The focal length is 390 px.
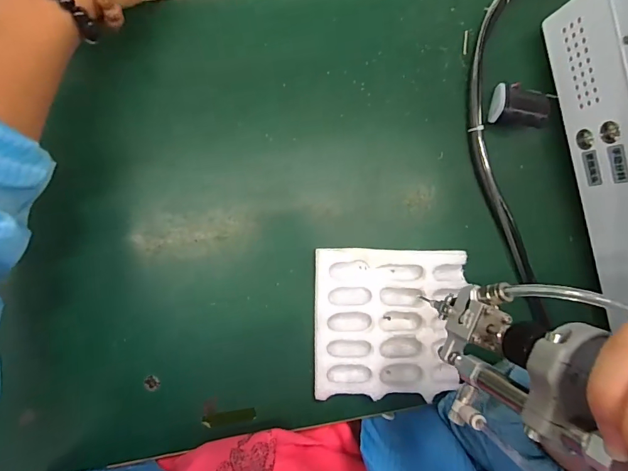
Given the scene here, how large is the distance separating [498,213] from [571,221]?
0.071 m

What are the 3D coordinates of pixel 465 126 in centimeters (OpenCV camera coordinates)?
(13.8, -10.0, 36.8)

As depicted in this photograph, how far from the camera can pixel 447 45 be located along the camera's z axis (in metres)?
0.365

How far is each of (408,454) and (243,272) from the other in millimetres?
211

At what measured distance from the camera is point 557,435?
0.173 meters

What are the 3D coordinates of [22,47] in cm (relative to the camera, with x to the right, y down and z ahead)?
(-19.8, -12.8, 25.8)

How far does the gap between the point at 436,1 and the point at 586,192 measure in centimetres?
21.7

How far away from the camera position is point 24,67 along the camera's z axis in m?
0.259

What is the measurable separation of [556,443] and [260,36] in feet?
1.140

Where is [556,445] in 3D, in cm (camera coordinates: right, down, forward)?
(10.2, 8.9, 17.2)

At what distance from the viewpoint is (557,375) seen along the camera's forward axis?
168mm

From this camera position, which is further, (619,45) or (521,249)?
(521,249)

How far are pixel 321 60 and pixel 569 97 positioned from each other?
216 mm

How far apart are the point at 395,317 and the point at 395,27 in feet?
0.863

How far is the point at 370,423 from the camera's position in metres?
0.370

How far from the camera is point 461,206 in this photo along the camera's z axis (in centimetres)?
37.1

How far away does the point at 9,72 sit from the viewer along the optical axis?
252 millimetres

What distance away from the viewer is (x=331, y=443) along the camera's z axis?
0.384 m

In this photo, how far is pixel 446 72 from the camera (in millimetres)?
365

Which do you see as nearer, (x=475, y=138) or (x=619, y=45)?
(x=619, y=45)
